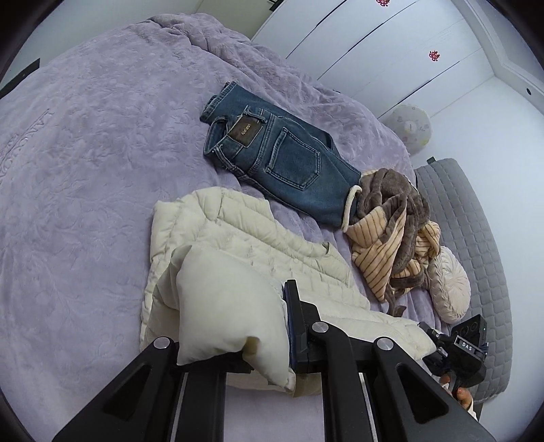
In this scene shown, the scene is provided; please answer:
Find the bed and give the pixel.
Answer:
[84, 153]

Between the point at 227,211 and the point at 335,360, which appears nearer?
the point at 335,360

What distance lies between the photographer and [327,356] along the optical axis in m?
0.064

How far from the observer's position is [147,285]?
23.5cm

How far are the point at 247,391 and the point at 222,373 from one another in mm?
243

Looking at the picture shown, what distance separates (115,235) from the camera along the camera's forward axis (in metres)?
0.223

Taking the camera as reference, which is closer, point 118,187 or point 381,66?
point 118,187

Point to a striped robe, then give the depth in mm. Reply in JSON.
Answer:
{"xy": [391, 231], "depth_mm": 476}

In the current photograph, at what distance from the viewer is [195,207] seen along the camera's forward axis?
0.936 ft

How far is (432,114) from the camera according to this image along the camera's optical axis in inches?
56.84

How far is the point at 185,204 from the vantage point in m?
0.275

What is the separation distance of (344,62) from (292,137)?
5.595 ft

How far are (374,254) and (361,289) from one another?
103 mm

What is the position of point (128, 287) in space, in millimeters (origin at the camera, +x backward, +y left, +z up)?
(-217, 189, -72)

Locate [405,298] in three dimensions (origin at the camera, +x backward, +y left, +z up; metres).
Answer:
(-0.636, -0.486, -0.245)

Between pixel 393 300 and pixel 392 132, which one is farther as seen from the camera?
pixel 392 132

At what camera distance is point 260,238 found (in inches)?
13.42

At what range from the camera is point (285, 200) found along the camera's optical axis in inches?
17.25

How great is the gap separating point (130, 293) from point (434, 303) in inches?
37.75
